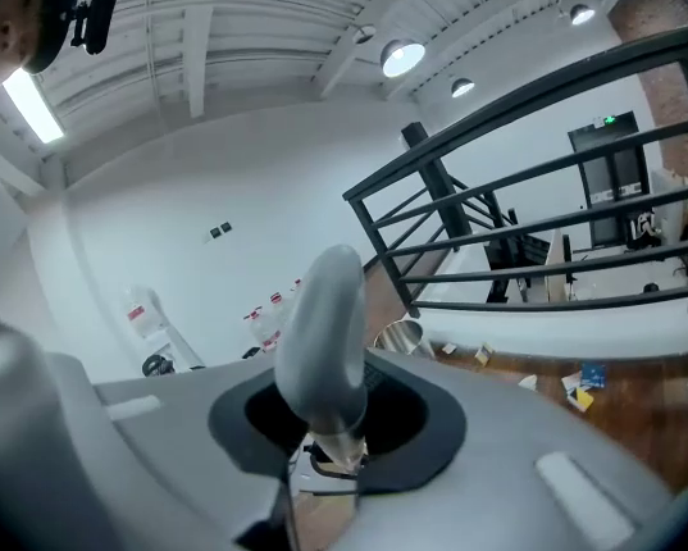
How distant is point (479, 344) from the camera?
0.837 meters

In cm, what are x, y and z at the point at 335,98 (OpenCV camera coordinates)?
(-14.9, -287.7, 239.0)

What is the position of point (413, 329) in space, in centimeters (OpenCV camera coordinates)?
(32.8, 26.5, 89.5)

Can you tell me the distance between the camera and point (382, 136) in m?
2.990

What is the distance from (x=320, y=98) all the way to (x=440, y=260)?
2938 mm

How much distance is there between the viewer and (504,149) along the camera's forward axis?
3.260 m

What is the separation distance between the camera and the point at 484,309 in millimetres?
786

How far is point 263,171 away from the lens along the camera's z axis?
191.3 cm

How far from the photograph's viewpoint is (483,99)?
285.0 centimetres

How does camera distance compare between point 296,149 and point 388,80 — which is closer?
point 296,149

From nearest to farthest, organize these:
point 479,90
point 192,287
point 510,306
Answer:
point 510,306, point 192,287, point 479,90

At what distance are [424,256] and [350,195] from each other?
0.895 metres

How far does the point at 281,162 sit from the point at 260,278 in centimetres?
139.7

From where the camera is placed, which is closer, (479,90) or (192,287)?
(192,287)

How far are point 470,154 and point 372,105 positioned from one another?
2.982 m

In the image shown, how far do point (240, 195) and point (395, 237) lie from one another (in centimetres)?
233.0

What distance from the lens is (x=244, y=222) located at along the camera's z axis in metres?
1.844

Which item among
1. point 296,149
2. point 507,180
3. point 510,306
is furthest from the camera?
point 296,149

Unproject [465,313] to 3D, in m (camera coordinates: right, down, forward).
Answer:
(0.672, 0.224, 0.978)

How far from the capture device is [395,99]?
326.0 centimetres

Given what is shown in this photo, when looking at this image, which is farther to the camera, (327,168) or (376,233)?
(327,168)

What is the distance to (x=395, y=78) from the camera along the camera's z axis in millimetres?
2682

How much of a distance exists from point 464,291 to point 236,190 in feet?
7.842
